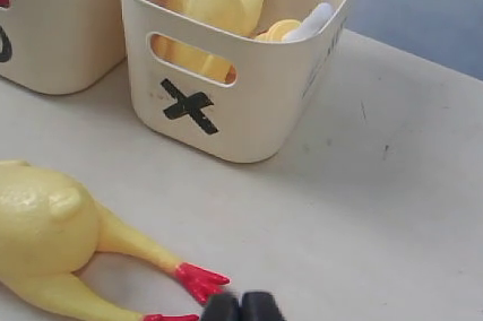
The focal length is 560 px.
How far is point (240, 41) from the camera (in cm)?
40.4
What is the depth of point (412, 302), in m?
0.446
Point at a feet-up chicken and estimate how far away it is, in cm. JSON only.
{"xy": [19, 219], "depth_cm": 37.1}
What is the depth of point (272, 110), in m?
0.463
